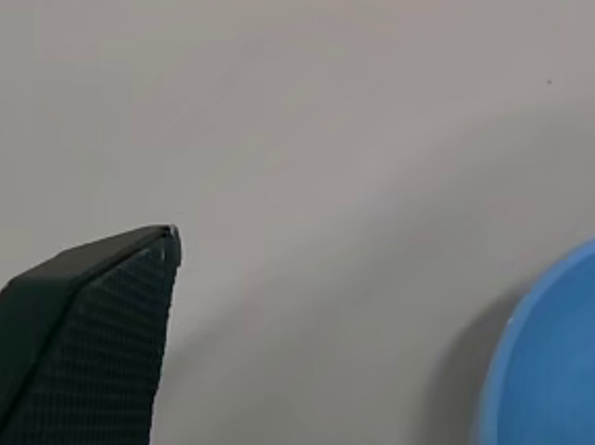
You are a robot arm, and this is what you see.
- When you look at this picture and think about how far things are from the camera, which would you say is nearer, the spot at pixel column 9, row 323 or the spot at pixel column 327, row 1?
1: the spot at pixel column 9, row 323
2: the spot at pixel column 327, row 1
- 1
- Between the spot at pixel column 531, row 63 and the spot at pixel column 346, row 215, which is nearer the lens?
1: the spot at pixel column 531, row 63
2: the spot at pixel column 346, row 215
- 2
- Length of the straight line joining the spot at pixel column 442, row 406 and the spot at pixel column 327, row 1?
1: 15.5 centimetres
2: 8.6 centimetres
- 1
- Measure how far the spot at pixel column 9, row 323 and the spot at pixel column 410, row 406 are from each other.
1: 9.1 centimetres
2: 14.4 centimetres
- 2
- Farther one, the spot at pixel column 100, row 437 or the spot at pixel column 410, row 406?
1: the spot at pixel column 100, row 437
2: the spot at pixel column 410, row 406
- 2
- Depth estimate for the spot at pixel column 442, row 406, please.
1: 20.6 centimetres
2: 11.9 centimetres
3: 35.9 centimetres
4: 62.4 centimetres
- 1
- Using depth, how far is the spot at pixel column 100, row 437 from the spot at pixel column 531, row 63?
1: 12.0 centimetres
2: 2.6 centimetres
3: 5.6 centimetres
4: 25.8 centimetres
- 4
